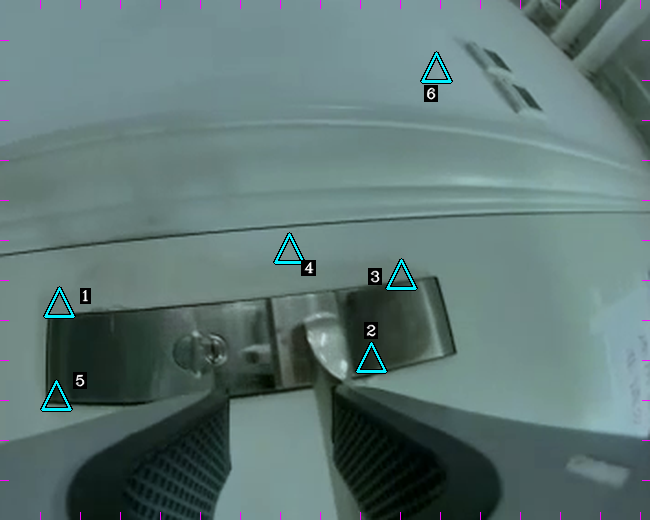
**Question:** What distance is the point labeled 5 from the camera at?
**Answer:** 14.3 centimeters

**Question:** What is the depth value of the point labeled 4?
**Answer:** 23.8 centimeters

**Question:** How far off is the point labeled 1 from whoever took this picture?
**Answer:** 17.8 centimeters

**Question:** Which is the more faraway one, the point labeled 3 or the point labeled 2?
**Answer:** the point labeled 3

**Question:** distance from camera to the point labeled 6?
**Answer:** 40.6 centimeters

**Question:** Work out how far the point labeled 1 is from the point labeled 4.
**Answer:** 21.7 centimeters

